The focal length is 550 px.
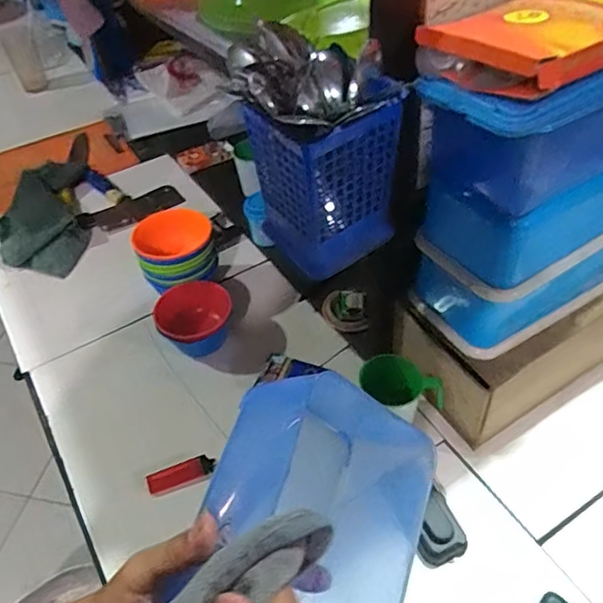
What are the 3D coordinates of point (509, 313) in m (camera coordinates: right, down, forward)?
(0.220, 0.012, 0.587)

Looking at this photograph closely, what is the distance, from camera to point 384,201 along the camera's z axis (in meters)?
0.49

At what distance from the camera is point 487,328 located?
0.59 meters

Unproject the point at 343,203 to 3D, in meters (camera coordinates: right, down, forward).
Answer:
(0.034, -0.081, 0.460)

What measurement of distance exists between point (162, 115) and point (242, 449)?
3.567 ft

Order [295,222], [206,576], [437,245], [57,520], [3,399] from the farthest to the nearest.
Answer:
1. [3,399]
2. [57,520]
3. [437,245]
4. [295,222]
5. [206,576]

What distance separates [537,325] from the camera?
23.70 inches

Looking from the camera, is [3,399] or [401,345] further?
[3,399]

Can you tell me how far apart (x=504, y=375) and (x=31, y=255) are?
783 millimetres

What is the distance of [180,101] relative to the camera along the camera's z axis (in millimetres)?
1304

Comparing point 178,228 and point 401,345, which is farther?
point 178,228

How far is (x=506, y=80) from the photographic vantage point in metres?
0.40

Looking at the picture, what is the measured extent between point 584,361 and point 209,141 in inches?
32.21

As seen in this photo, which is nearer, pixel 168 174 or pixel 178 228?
pixel 178 228

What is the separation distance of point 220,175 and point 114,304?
380 millimetres

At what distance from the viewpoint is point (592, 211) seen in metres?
0.53

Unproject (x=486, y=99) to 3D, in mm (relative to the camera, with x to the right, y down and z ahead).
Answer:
(134, -146, 401)

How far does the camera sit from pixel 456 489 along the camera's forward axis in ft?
2.46

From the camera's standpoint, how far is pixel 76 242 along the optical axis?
974mm

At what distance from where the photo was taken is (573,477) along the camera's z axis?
0.64m

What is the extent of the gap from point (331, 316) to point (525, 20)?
480 millimetres

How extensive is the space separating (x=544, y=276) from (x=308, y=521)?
1.200 ft

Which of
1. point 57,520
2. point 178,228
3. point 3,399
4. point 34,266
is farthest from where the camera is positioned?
point 3,399
